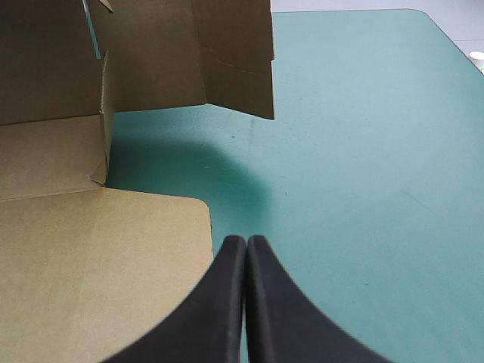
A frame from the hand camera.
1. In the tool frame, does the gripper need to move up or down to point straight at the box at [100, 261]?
down
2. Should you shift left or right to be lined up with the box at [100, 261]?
left
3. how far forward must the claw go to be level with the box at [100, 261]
around 14.5 cm
